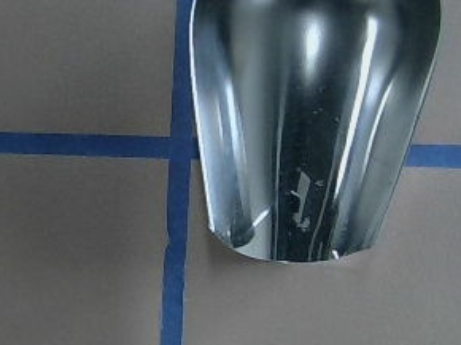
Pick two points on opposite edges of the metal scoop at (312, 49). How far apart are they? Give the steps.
Real span ≈ 9.6 cm
Endpoints: (189, 49), (436, 49)
Apparent span = 436 − 189 = 247 px
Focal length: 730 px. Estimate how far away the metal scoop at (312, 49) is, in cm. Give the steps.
Distance from the camera = focal length × real span / apparent span = 730 × 9.6 / 247 = 28.4 cm
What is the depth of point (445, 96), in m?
0.32
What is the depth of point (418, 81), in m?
0.29
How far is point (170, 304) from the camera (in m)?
0.34
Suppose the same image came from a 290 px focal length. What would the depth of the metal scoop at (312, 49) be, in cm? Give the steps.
Distance from the camera = focal length × real span / apparent span = 290 × 9.6 / 247 = 11.3 cm
